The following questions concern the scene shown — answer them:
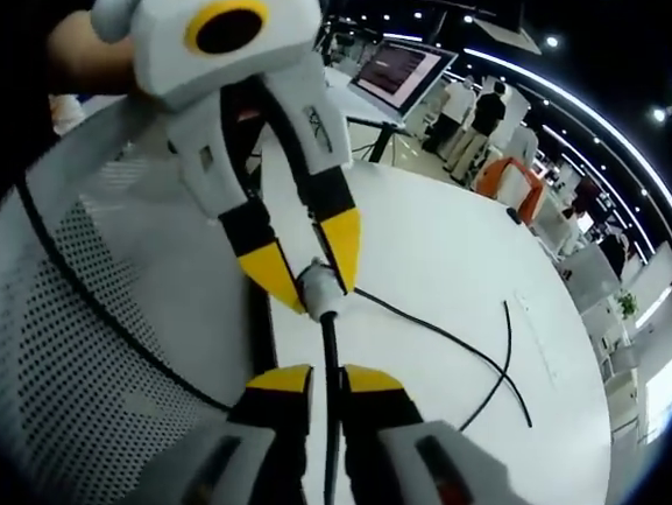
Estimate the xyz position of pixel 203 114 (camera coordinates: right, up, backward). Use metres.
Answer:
(-0.055, 0.058, -0.079)

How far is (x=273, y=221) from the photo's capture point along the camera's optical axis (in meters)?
0.38

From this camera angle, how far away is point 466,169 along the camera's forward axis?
350.5 cm

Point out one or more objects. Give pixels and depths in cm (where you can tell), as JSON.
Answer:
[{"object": "gland", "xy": [319, 283], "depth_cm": 13.3}, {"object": "cable", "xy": [330, 349]}]

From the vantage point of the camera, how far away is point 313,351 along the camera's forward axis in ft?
0.86

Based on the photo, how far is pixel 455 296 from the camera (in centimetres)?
40.5

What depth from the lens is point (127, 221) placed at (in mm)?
274

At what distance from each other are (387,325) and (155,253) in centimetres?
33.1

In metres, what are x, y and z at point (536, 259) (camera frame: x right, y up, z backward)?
(0.780, -0.023, -0.720)

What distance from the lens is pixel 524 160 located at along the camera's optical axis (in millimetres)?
2292

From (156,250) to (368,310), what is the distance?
30.4cm

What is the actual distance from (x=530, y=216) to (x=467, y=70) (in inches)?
181.13

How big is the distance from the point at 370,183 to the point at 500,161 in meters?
2.21

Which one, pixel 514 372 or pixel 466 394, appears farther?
pixel 514 372

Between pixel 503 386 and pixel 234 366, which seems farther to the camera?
pixel 503 386

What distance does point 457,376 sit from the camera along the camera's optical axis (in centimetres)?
29.4

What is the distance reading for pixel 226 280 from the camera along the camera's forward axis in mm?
284

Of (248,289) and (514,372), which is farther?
(514,372)
